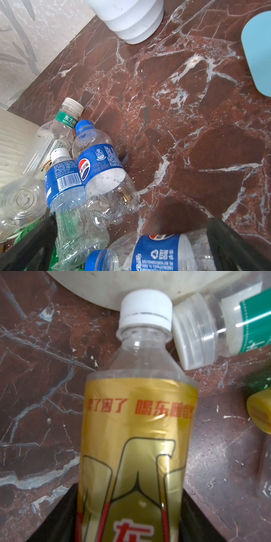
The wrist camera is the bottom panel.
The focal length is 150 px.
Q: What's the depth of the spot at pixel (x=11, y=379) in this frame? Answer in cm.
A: ~11.8 cm
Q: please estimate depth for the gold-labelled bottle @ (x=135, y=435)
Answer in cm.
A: ~6.0 cm
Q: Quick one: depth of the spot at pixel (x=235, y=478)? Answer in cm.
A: ~13.7 cm
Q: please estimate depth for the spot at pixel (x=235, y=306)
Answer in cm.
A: ~7.9 cm
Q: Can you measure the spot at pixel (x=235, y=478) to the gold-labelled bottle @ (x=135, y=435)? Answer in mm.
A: ~124 mm
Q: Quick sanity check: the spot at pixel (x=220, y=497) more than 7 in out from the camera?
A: No
